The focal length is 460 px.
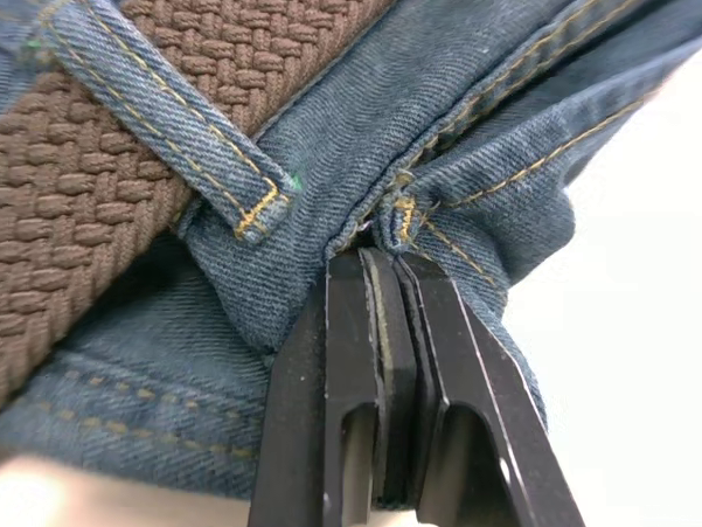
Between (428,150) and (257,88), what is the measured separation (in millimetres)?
37

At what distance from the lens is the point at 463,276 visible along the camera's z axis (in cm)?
9.7

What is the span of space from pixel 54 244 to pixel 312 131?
53 mm

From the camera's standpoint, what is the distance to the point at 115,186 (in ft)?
0.267

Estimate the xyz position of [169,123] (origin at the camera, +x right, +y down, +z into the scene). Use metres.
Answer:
(-0.032, -0.025, 0.080)

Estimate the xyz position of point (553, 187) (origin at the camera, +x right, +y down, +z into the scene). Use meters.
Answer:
(0.042, -0.016, 0.097)

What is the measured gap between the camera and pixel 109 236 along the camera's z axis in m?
0.082

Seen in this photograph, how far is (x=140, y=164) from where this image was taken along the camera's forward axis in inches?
3.27

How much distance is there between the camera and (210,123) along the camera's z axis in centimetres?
8.3

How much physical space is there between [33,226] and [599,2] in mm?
124

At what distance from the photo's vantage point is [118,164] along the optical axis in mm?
82

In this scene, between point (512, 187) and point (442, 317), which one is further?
point (512, 187)

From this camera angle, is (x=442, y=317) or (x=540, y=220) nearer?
(x=442, y=317)

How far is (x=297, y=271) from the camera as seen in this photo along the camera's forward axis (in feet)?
0.284

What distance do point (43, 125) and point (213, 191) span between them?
0.031 m

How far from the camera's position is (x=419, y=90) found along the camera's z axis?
0.316 ft

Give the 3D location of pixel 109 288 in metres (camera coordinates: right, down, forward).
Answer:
(-0.048, 0.005, 0.091)

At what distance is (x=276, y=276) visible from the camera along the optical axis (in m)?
0.086

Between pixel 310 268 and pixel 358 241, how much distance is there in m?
0.012

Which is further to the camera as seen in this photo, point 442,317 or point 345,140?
point 345,140
